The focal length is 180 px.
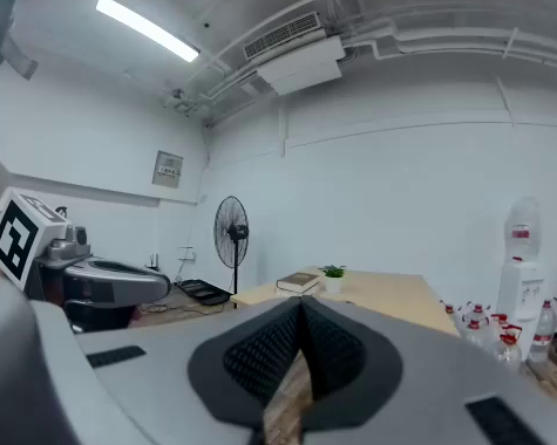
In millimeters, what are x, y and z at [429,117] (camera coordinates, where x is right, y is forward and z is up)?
(1423, 1157, 991)

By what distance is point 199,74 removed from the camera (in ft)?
6.47

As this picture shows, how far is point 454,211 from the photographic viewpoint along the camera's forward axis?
1065mm

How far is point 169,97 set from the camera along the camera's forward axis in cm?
217.9

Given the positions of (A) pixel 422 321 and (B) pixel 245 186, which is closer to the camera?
(A) pixel 422 321

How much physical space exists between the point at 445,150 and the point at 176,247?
149.23 inches

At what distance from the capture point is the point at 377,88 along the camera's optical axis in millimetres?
1463

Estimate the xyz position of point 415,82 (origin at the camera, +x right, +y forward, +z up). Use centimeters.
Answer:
(141.8, 120.5, 147.5)

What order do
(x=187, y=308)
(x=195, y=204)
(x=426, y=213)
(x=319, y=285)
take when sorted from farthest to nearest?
(x=195, y=204) → (x=187, y=308) → (x=426, y=213) → (x=319, y=285)

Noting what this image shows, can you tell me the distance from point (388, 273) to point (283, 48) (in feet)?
7.74

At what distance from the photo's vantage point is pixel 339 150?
170.4cm

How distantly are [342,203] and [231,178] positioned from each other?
1755mm

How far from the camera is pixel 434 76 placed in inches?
42.16

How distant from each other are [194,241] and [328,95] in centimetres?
317.1

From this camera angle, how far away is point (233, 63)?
6.008 ft

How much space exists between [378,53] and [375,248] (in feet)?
6.22

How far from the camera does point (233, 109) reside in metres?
2.57

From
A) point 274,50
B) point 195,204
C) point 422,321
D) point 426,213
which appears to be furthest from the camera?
point 195,204

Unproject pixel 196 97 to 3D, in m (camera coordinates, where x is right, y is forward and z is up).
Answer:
(-1.368, 2.356, 1.963)

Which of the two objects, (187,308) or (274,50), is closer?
(274,50)

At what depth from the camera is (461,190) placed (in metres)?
1.02

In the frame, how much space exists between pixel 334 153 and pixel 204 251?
251.1 centimetres

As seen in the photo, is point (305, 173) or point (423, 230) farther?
point (305, 173)
